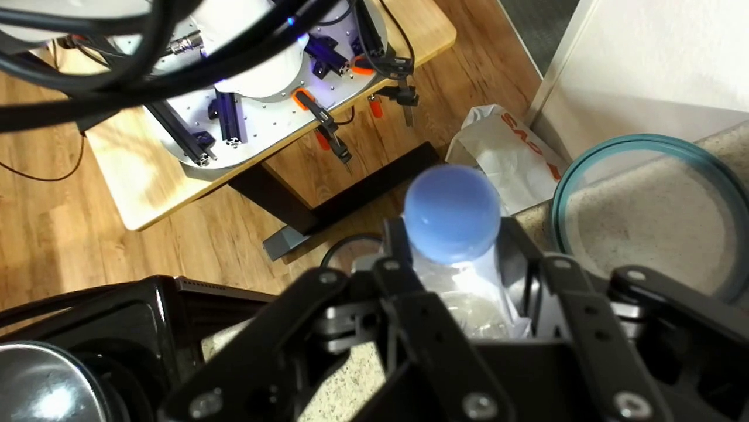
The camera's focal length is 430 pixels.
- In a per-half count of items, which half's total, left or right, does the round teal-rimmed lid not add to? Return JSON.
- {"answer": "left"}
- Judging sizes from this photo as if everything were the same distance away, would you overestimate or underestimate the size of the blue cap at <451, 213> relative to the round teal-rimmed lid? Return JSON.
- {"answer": "overestimate"}
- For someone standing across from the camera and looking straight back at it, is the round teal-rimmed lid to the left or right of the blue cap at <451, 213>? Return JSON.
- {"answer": "left"}
